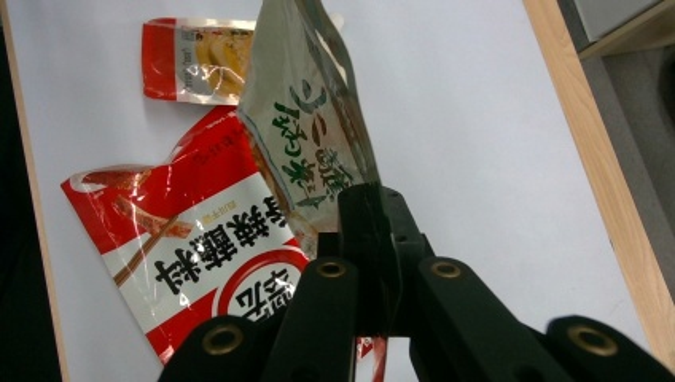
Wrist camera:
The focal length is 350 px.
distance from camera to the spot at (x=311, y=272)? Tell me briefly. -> 70 mm, roughly.
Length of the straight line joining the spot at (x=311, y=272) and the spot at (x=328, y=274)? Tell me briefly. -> Looks like 4 mm.
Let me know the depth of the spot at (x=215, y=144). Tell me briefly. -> 250 mm.
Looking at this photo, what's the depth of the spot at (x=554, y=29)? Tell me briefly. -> Depth: 442 mm.
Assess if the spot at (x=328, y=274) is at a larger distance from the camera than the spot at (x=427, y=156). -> No
